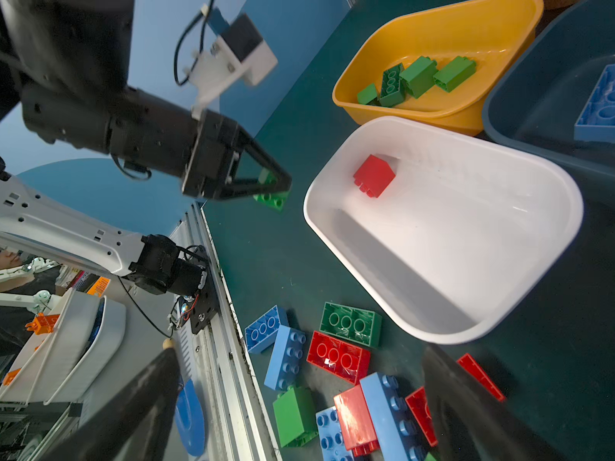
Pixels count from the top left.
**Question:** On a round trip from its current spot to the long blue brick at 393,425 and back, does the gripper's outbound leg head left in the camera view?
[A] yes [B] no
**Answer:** [B] no

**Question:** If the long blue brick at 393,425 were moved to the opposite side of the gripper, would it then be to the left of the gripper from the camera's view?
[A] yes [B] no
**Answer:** [A] yes

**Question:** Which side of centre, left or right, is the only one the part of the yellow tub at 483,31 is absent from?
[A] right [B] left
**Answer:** [B] left

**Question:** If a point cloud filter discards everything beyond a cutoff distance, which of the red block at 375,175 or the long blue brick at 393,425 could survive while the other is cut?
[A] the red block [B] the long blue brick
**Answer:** [B] the long blue brick

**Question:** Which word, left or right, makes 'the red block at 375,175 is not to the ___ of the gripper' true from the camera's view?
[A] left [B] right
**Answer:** [A] left

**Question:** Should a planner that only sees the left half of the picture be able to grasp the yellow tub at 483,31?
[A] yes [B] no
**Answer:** [B] no

